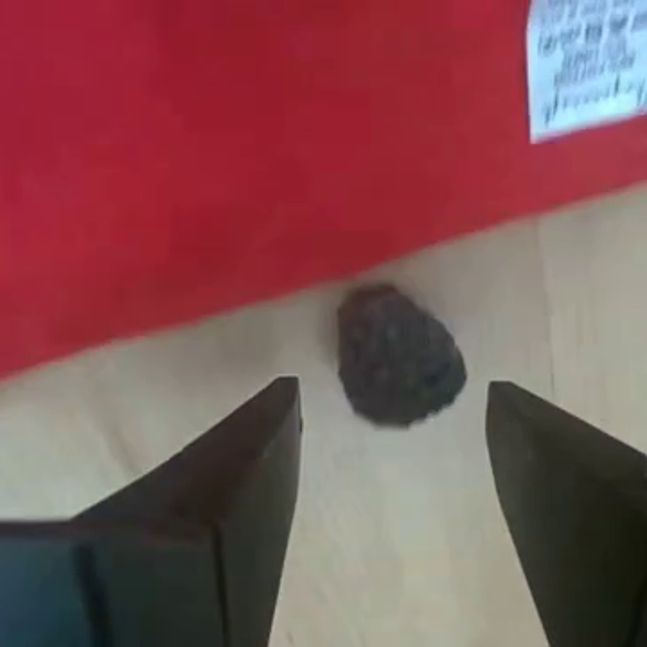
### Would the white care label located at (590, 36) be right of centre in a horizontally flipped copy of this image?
no

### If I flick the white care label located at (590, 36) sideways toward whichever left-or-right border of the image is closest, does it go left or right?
right

